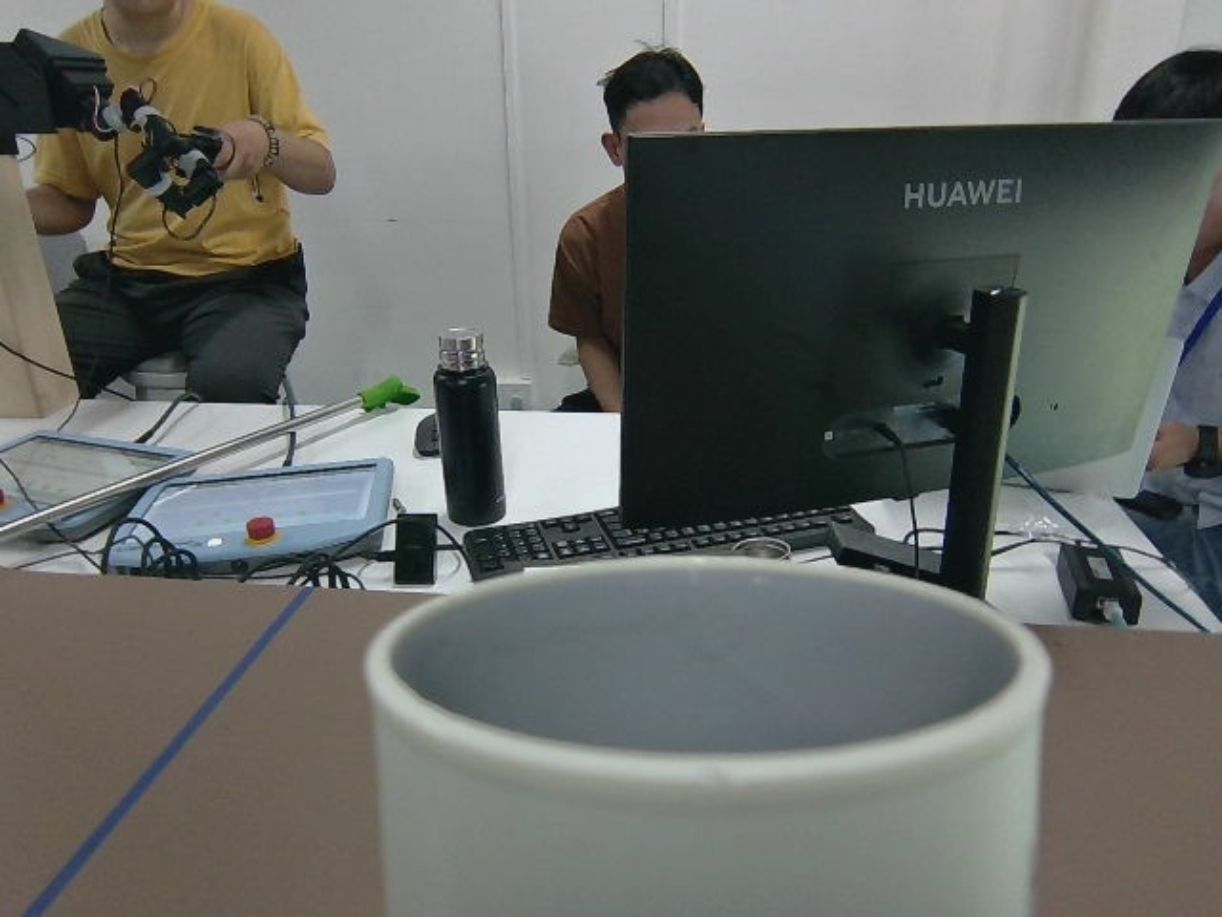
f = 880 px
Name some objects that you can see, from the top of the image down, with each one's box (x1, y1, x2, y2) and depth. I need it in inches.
black computer monitor: [621, 122, 1222, 525], 26.8 in
black bottle: [433, 329, 506, 527], 38.4 in
metal pole: [0, 378, 418, 541], 54.8 in
black keyboard: [464, 506, 873, 581], 38.8 in
black smartphone: [393, 514, 437, 585], 36.3 in
black power adapter: [1056, 544, 1142, 627], 32.4 in
white cup: [365, 558, 1050, 917], 6.5 in

